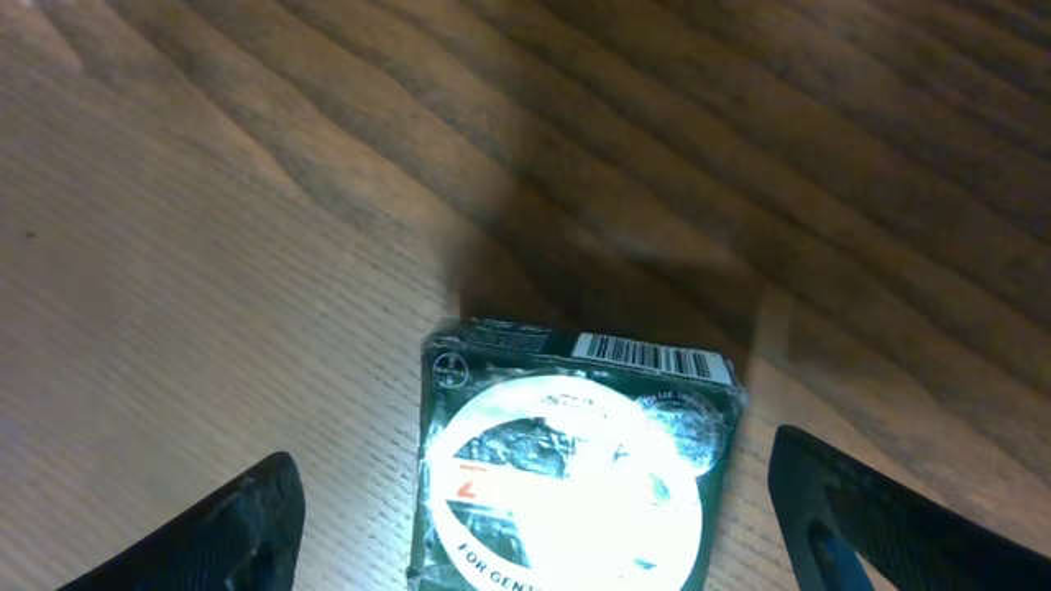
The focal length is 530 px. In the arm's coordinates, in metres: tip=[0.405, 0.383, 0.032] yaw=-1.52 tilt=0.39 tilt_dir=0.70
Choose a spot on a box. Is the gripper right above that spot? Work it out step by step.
Box: pixel (573, 468)
Where the gripper would land: (535, 459)
Gap right in the image ≈ 0.008 m
Gap up in the image ≈ 0.000 m
Image right, in the arm's axes = (cos(yaw), sin(yaw)) = (cos(-1.52), sin(-1.52)) = (0.051, -0.999)
Image up, in the arm's axes = (-sin(yaw), cos(yaw)) = (0.999, 0.051)
Move = gap right × image right + gap up × image up = 0.008 × (0.051, -0.999) + 0.000 × (0.999, 0.051) = (0.000, -0.008) m
New position = tip + move = (0.405, 0.383) + (0.000, -0.008) = (0.405, 0.375) m
Length of the move = √(0.000² + (-0.008)²) = 0.008 m
Lined up (within 0.02 m)? 0.008 < 0.02, so yes
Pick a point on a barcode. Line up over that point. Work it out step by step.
Barcode: pixel (633, 348)
Where the gripper would land: (535, 459)
Gap right in the image ≈ 0.018 m
Gap up in the image ≈ 0.022 m
Image right, in the arm's axes = (cos(yaw), sin(yaw)) = (cos(-1.52), sin(-1.52)) = (0.051, -0.999)
Image up, in the arm's axes = (-sin(yaw), cos(yaw)) = (0.999, 0.051)
Move = gap right × image right + gap up × image up = 0.018 × (0.051, -0.999) + 0.022 × (0.999, 0.051) = (0.023, -0.017) m
New position = tip + move = (0.405, 0.383) + (0.023, -0.017) = (0.428, 0.366) m
Length of the move = √(0.023² + (-0.017)²) = 0.029 m
Lined up already (within 0.02 m)? 0.029 ≥ 0.02, so no
